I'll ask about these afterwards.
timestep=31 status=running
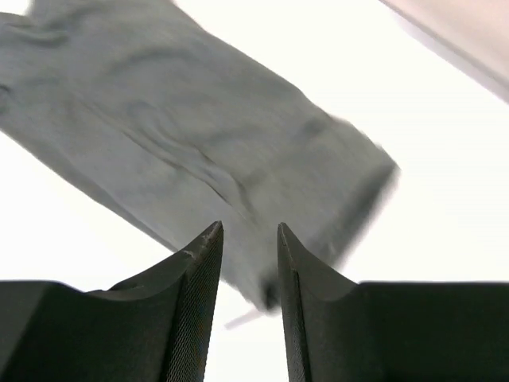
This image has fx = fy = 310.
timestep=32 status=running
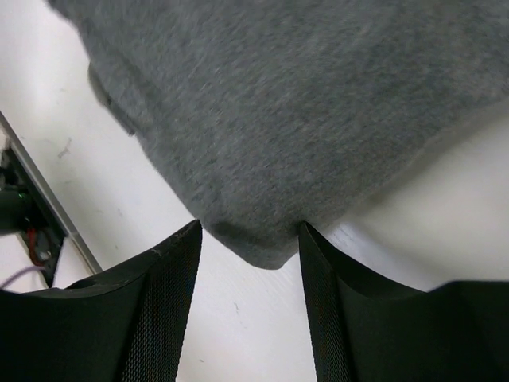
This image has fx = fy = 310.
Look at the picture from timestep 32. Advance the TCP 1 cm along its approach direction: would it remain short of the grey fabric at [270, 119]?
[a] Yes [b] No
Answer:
[a] Yes
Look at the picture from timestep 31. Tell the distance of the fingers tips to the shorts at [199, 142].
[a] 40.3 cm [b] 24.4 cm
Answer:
[b] 24.4 cm
